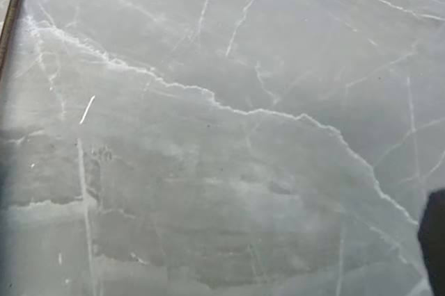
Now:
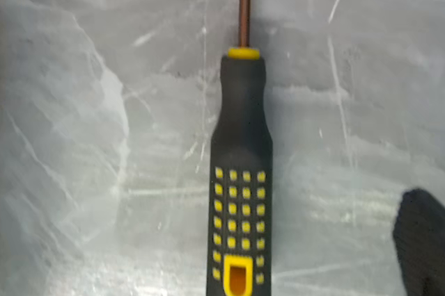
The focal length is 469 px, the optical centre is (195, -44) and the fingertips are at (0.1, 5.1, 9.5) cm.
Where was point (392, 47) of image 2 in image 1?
[145, 141]
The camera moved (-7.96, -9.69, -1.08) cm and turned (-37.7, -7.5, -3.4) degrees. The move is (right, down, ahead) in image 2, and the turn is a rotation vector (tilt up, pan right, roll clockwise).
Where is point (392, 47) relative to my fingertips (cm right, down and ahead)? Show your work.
Match in image 1: (145, 141)
Lens distortion: small
With the camera's turn undone = (145, 141) rotated by (37.7, 7.5, 3.4) degrees = (208, -182)
Disparity in y = -182 - 47 = -229 px
Pixels from centre = -182 - (-44) = -138 px
Depth = (focal length * move down - pixels from centre * move ahead) / disparity = (469 * (-9.69) - (-138) * (-1.08)) / (-229) = (-4544.61 - 149.04) / (-229) = -4693.65 / (-229) = 20.5 cm
Right of the camera ≈ 8.6 cm
Down from the camera ≈ 3.7 cm
From the fingertips = (right, down, depth) - fingertips = (8.6, 3.7, 20.5) - (0.1, 5.1, 9.5) = (8.5, -1.4, 11.0) cm
Between the fingers? no
